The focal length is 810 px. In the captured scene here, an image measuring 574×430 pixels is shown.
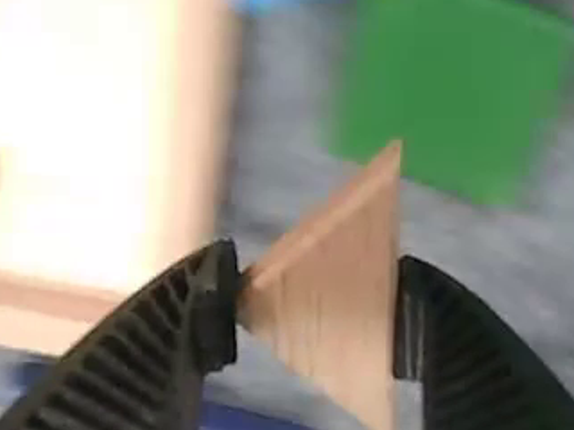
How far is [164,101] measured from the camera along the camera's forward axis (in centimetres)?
14.3

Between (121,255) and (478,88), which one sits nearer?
(478,88)

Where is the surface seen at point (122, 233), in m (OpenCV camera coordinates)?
(-0.032, 0.004, 0.160)

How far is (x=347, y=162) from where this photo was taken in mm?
152

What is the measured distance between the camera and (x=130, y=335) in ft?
0.338

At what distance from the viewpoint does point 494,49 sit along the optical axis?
0.130 metres

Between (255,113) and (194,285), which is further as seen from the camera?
(255,113)

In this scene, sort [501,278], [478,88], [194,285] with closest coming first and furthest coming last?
[194,285] < [478,88] < [501,278]

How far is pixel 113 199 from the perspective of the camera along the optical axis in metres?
0.156

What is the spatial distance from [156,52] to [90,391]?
2.58 inches

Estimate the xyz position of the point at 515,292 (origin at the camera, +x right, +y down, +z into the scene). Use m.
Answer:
(0.045, 0.015, 0.162)

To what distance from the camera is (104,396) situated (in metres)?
0.094

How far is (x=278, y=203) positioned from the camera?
0.514 feet

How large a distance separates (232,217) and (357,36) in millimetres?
45

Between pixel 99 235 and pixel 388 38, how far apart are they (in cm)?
6.9

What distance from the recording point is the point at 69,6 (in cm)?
13.8

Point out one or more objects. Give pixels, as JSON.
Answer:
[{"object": "tan triangle", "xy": [339, 319]}]
